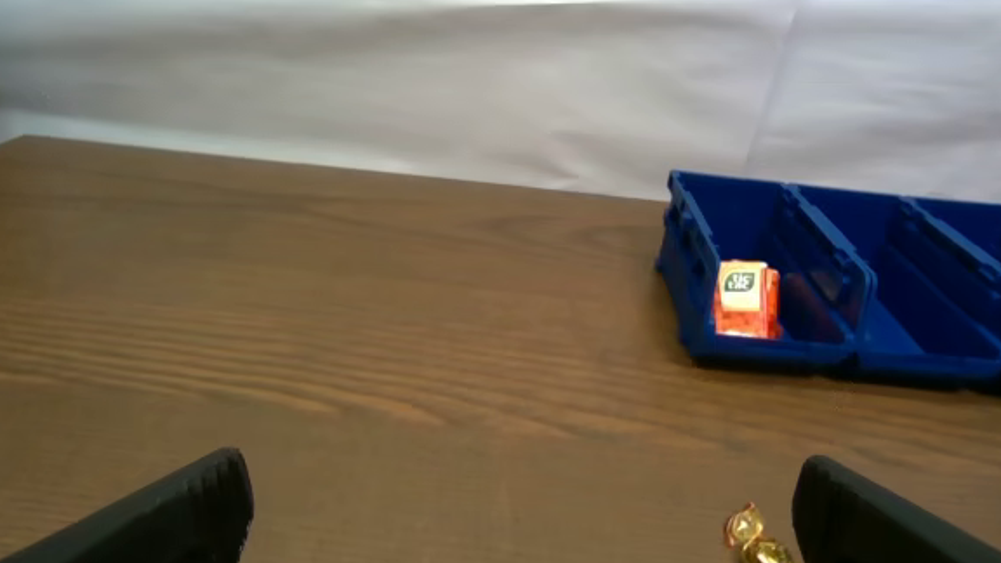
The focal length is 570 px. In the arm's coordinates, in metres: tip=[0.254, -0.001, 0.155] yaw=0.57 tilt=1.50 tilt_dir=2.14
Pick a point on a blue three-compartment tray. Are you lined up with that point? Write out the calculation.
Blue three-compartment tray: at (930, 289)
Spot straight below the gripper: below the image
Gap right in the image: about 0.301 m
Gap up in the image: about 0.305 m
Image right, in the arm's axes = (cos(yaw), sin(yaw)) = (cos(0.57), sin(0.57)) = (0.842, 0.540)
Image up, in the arm's axes = (-sin(yaw), cos(yaw)) = (-0.540, 0.842)
Move = gap right * image right + gap up * image up = 0.301 * (0.842, 0.540) + 0.305 * (-0.540, 0.842) = (0.089, 0.419) m
New position = tip + move = (0.254, -0.001) + (0.089, 0.419) = (0.343, 0.418) m
Distance to move = sqrt(0.089^2 + 0.419^2) = 0.428 m
Lined up (within 0.02 m)? 0.428 >= 0.02, so no
